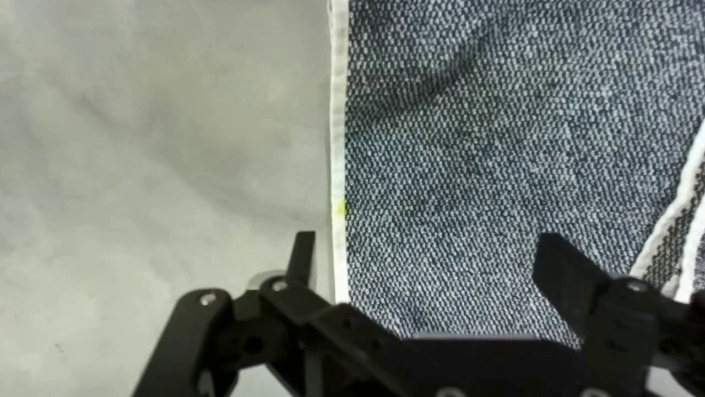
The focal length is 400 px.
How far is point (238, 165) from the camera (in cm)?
24.6
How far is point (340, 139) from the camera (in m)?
0.229
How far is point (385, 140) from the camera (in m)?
0.232
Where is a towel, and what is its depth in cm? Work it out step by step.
Location: (468, 165)
Endpoints: (347, 173), (679, 173)
Size in pixels = 679 - 347 = 332 px
Actual size ~ 18.2 cm
Depth = focal length * actual size / size in pixels = 400 * 18.2 / 332 = 21.9 cm
